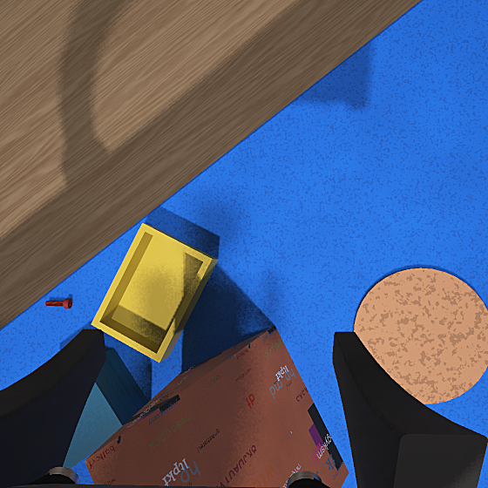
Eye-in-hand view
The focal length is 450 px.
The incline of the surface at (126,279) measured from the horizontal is 88°.
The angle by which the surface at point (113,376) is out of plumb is 0°.
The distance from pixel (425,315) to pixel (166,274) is 7.1in.
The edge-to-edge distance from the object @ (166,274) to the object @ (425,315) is 4.1in.
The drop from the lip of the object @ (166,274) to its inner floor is 0.8in.
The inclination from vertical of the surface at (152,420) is 27°.
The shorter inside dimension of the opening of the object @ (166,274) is 1.8in.
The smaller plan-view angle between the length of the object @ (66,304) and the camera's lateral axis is 1°.
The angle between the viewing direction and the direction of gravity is 7°.
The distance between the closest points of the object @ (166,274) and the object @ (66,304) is 1.1in.
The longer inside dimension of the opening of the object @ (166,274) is 2.7in.
